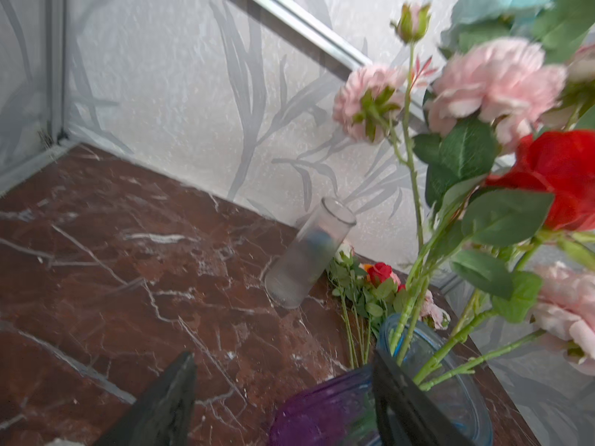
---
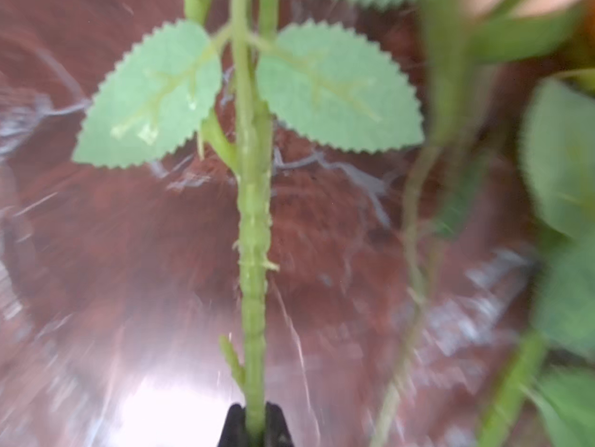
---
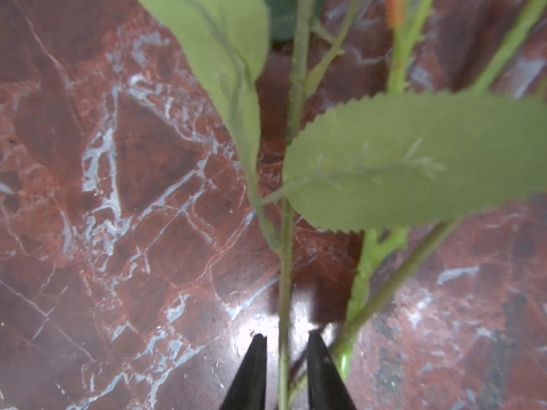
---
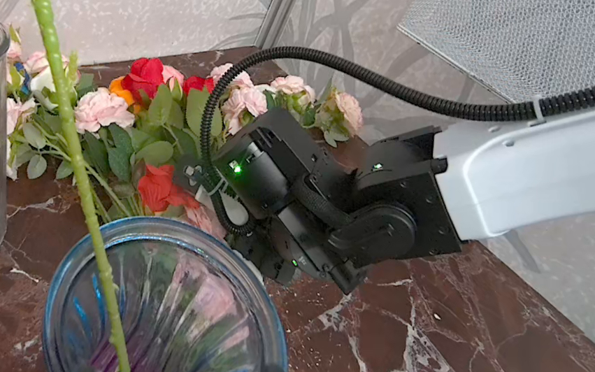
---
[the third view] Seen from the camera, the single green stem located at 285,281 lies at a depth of 0.10 m.
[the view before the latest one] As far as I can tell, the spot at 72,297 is 0.12 m from the camera.
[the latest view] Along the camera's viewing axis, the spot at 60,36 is 0.62 m out.
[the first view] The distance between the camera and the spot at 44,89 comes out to 0.45 m.
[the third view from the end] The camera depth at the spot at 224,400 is 0.13 m.
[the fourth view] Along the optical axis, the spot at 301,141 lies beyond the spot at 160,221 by 0.15 m.
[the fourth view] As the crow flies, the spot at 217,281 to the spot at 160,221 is 0.04 m.
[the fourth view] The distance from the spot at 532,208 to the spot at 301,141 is 0.14 m.
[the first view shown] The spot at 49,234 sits 0.34 m from the camera.
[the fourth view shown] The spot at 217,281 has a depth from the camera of 0.23 m.
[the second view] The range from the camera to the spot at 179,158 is 0.12 m.
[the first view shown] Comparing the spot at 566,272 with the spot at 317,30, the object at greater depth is the spot at 317,30.
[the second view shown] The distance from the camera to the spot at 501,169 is 0.14 m.
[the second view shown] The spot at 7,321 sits 0.11 m from the camera.
